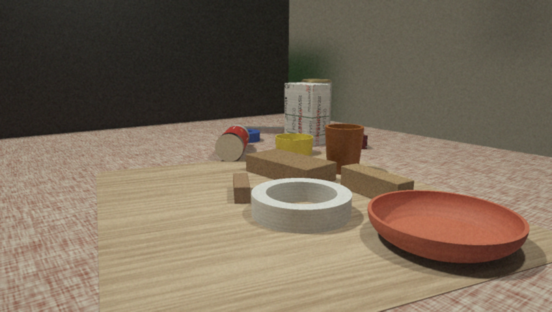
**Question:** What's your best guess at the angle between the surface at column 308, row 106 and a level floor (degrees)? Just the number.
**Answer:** 90

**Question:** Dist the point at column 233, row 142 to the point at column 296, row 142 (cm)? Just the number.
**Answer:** 10.9

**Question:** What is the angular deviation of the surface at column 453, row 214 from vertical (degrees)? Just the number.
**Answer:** 52

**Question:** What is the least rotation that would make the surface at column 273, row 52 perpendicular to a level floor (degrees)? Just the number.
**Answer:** 0

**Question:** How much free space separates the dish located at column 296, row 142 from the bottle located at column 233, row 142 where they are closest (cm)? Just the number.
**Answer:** 4.9

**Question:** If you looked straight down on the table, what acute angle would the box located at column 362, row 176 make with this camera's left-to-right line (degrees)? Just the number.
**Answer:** 57

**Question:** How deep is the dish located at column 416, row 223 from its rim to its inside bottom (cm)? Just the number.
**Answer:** 2.3

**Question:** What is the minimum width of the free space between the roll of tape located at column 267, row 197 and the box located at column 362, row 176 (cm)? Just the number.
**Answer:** 4.6

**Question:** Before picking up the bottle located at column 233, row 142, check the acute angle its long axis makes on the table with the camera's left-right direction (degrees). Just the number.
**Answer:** 88

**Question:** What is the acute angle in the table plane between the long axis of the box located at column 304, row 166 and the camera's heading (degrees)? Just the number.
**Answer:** 44

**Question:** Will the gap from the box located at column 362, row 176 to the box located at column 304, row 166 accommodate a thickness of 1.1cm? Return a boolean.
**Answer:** True

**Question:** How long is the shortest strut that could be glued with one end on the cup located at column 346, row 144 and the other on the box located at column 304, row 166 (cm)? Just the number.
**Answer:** 2.1

